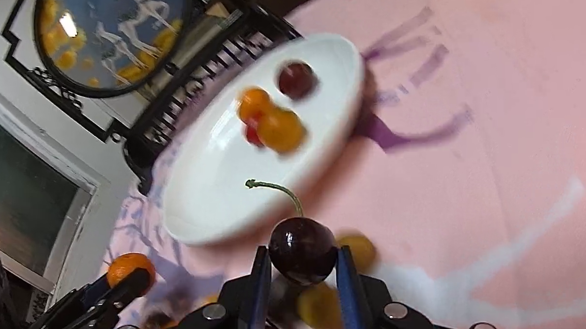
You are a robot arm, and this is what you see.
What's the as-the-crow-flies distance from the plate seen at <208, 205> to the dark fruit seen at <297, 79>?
~15.5 cm
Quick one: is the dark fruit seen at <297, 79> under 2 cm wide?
No
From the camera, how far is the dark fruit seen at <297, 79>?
Estimated at 27.4 cm.
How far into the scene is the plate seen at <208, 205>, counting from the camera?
I'd estimate 29.5 cm.
